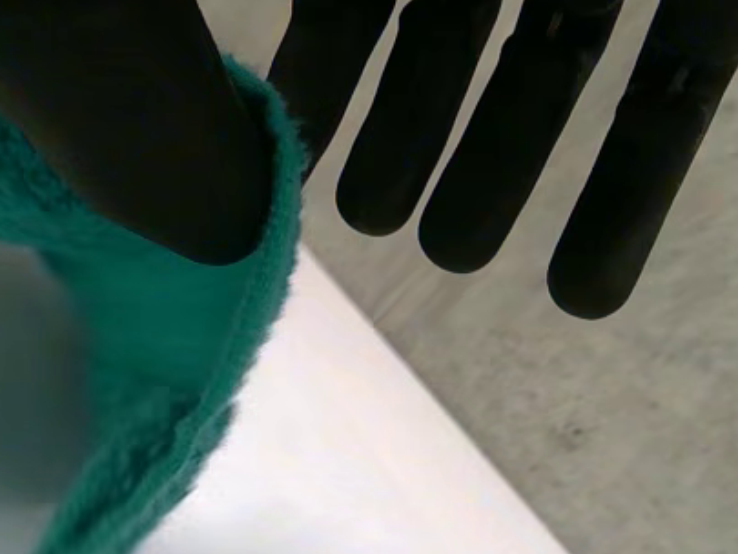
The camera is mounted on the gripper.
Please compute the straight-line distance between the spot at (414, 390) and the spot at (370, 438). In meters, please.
0.139 meters
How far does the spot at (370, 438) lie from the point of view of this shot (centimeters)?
51.4 centimeters
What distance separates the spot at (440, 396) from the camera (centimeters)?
67.3 centimeters
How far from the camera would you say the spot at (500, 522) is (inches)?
21.9 inches
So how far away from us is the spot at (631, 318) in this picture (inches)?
23.5 inches
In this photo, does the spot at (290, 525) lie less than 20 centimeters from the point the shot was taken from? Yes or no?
no
